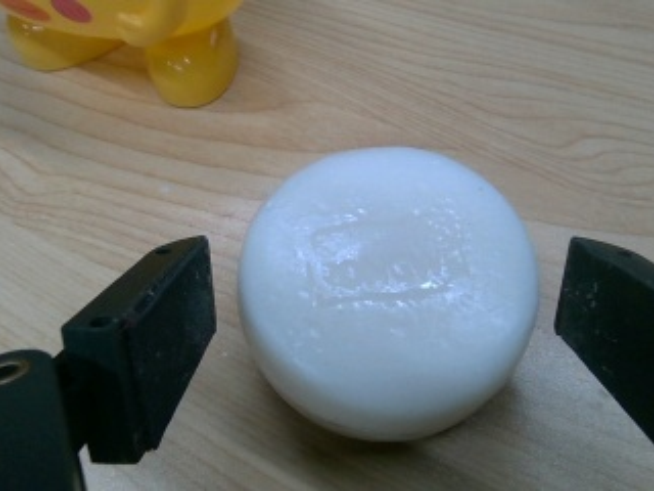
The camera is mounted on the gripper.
the round white soap-like puck how wide
=> 0.060 m
What is the distance between the round white soap-like puck at 389,287 and the little yellow chick-faced bowl at 182,54, measured point to point?
=> 0.114 m
depth from camera for the round white soap-like puck
=> 0.088 m
Say the depth of the little yellow chick-faced bowl.
=> 0.149 m
